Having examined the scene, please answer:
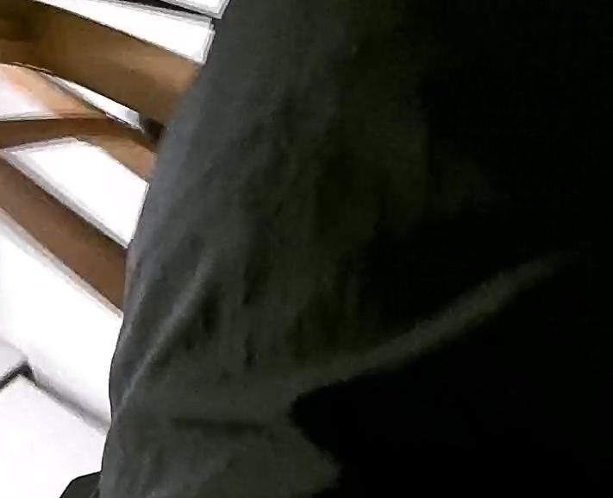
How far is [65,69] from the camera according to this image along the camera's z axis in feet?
2.036

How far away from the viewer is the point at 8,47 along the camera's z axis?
631mm

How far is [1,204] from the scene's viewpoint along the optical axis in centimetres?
38.1

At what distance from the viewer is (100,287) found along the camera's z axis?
35.7cm

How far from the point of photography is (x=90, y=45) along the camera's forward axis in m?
0.617
